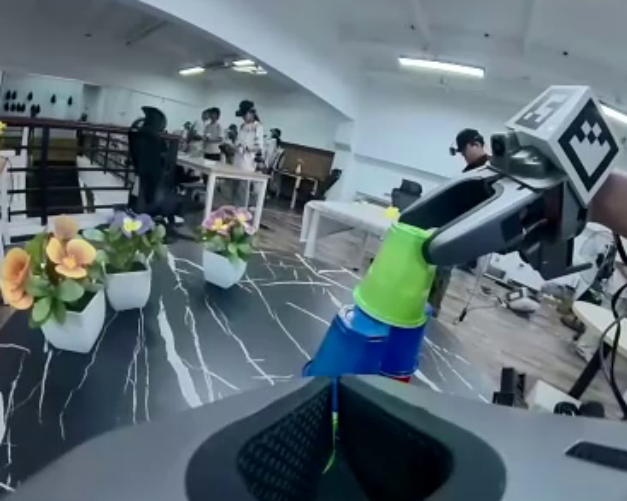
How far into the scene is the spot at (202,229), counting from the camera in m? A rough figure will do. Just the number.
0.5
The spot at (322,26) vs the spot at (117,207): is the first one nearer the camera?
No.
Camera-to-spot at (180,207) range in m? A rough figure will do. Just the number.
2.0
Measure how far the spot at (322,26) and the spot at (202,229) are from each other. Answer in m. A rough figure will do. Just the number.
4.4
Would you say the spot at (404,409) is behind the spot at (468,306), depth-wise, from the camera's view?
No.
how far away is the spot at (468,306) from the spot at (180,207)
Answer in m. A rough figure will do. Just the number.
3.1
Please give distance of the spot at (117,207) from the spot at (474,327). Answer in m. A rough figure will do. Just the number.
3.6
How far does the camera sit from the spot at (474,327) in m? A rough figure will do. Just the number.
2.2
